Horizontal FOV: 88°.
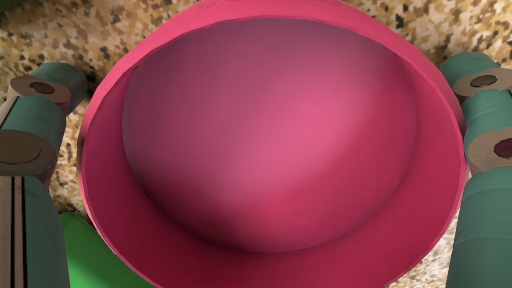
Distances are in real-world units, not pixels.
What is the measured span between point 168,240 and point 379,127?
142 millimetres

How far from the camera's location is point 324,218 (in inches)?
7.06

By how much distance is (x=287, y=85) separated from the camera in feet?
0.446

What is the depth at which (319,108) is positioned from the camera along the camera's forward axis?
0.465ft

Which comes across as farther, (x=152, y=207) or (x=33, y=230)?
(x=152, y=207)

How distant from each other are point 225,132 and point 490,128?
0.367 ft

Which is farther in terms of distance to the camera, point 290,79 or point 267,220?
point 267,220

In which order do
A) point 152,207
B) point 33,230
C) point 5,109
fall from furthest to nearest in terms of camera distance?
1. point 152,207
2. point 5,109
3. point 33,230

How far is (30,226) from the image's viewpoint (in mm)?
64

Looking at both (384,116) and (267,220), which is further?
(267,220)

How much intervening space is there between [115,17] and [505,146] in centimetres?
15.7

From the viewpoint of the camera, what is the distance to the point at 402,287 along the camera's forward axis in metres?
0.219

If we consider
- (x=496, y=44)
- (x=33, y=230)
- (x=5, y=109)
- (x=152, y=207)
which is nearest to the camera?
(x=33, y=230)

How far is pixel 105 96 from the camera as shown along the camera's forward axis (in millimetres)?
89

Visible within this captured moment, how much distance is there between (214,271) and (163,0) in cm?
15.5

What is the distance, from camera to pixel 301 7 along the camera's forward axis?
77mm

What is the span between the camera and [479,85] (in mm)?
103

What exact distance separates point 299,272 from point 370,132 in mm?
100

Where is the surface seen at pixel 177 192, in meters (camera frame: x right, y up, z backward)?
(-0.050, -0.031, -0.171)

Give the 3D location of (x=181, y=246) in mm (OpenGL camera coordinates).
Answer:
(-48, -66, -172)

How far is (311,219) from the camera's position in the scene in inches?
7.09

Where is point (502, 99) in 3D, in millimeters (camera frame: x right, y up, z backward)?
(84, 15, -92)

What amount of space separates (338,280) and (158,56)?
158 mm
